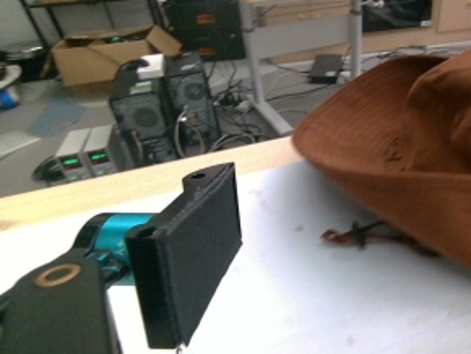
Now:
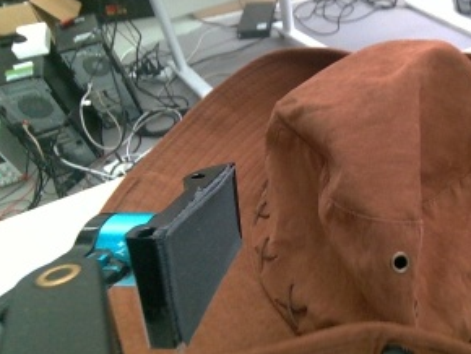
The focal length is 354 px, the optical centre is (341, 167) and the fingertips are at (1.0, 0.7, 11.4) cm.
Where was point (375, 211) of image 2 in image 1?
out of view
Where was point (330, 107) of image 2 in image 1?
out of view
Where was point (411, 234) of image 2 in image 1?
out of view
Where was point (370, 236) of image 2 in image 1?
out of view
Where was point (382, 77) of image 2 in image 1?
out of view
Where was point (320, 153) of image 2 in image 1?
[459, 100]
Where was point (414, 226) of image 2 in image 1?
out of view
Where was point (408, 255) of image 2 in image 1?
out of view
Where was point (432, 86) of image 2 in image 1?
out of view
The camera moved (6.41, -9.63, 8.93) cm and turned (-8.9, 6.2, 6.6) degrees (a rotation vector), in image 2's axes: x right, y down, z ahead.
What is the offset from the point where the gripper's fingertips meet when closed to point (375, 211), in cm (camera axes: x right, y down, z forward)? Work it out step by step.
Same point in image 1: out of view, so can't triangulate
Depth by eye ~ 14.3 cm
Right of the camera = (x - centre x) * depth / focal length = (375 - 341) * 14.3 / 354 = 1.4 cm
Down from the camera = (y - centre y) * depth / focal length = (211 - 167) * 14.3 / 354 = 1.8 cm
From the fingertips = (right, down, depth) - fingertips = (1.4, 1.8, 14.3) - (1.0, 0.7, 11.4) = (0.4, 1.1, 2.9) cm
Would closing now pinch that exact spot? no
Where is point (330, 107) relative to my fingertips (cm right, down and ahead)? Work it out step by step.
Same point in image 1: out of view, so can't triangulate
Depth by eye ~ 17.1 cm
Right of the camera = (x - centre x) * depth / focal length = (330 - 341) * 17.1 / 354 = -0.5 cm
Down from the camera = (y - centre y) * depth / focal length = (107 - 167) * 17.1 / 354 = -2.9 cm
From the fingertips = (right, down, depth) - fingertips = (-0.5, -2.9, 17.1) - (1.0, 0.7, 11.4) = (-1.5, -3.6, 5.7) cm
Would closing now pinch that exact spot? no
